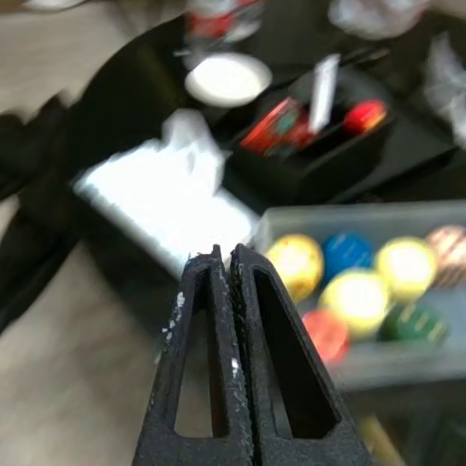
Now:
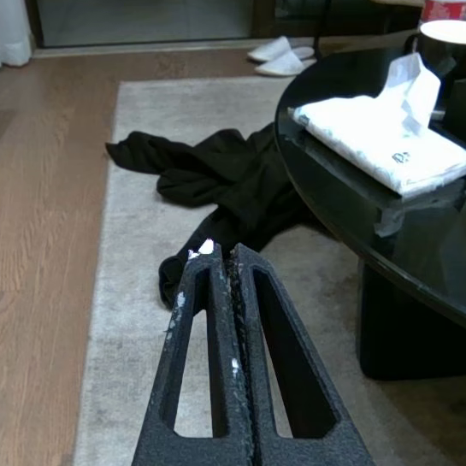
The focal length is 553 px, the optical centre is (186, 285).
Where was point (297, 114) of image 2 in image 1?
[81, 184]
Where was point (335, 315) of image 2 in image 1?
hidden
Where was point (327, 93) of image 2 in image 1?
[109, 137]
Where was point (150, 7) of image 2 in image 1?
out of view
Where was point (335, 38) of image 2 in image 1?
out of view
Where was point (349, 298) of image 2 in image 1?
hidden
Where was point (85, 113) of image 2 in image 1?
out of view
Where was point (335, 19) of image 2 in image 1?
out of view
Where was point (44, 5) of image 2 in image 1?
out of view
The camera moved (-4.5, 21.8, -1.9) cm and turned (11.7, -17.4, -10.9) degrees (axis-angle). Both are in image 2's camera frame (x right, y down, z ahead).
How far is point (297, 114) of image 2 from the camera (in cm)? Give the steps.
Match in image 1: (81, 184)
Lens distortion: small
Without the rotation = (81, 184) rotated by (-11.7, 17.4, 10.9) degrees = (260, 297)
Parallax in y = 297 - 114 = 183 px
Pixels from centre = 297 - 285 = 12 px
Depth = (focal length * move down - pixels from centre * move ahead) / parallax = (553 * 21.8 - 12 * (-1.9)) / 183 = (12055.4 - (-22.8)) / 183 = 12078.2 / 183 = 66.0 cm
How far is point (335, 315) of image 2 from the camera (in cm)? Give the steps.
Match in image 1: hidden, so can't triangulate
Estimated depth ~ 99.4 cm
